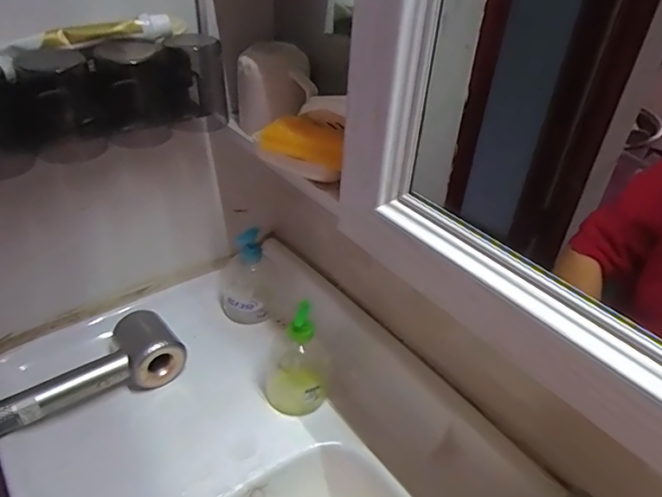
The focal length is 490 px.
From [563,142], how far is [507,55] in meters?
0.406

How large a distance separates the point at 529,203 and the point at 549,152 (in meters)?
0.217

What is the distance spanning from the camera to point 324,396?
680 mm

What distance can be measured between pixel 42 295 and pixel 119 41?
0.369 m

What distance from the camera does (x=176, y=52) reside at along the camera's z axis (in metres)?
0.561

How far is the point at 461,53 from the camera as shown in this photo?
956 millimetres

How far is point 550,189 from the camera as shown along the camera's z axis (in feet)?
6.056

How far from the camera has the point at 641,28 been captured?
1.440 metres

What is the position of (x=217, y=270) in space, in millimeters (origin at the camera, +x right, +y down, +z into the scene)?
(-196, 38, 849)

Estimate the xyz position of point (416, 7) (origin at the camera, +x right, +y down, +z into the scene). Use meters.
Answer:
(0.056, -0.159, 0.325)

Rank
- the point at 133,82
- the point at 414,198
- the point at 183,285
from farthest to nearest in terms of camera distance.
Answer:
the point at 183,285 → the point at 133,82 → the point at 414,198

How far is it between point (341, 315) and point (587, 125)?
1.287 metres

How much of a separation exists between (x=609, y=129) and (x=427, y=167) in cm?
96.6

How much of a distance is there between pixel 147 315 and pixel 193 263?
139mm

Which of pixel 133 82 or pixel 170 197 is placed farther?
pixel 170 197

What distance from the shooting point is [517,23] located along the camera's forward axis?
1455 millimetres

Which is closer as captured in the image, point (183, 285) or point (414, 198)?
point (414, 198)

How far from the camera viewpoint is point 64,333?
72.4 centimetres

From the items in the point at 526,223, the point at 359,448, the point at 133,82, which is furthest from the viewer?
the point at 526,223

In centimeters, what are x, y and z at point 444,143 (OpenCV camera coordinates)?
(24.7, -22.9, 107.7)

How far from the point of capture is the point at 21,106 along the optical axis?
526 mm

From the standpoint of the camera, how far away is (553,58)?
1560 mm

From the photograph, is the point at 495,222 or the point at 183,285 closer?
the point at 183,285
